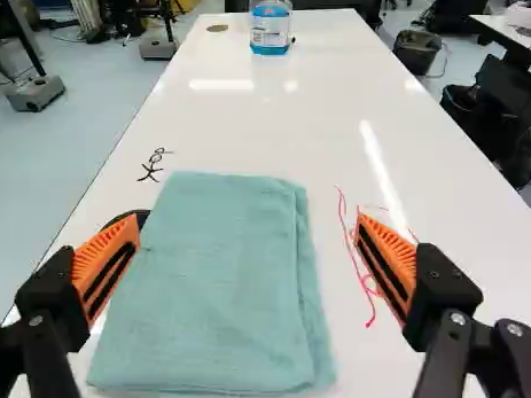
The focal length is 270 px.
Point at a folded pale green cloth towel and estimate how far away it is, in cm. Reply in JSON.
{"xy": [220, 287], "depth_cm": 26.8}
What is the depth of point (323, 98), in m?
0.553
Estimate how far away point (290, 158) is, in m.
0.415
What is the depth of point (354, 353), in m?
0.220
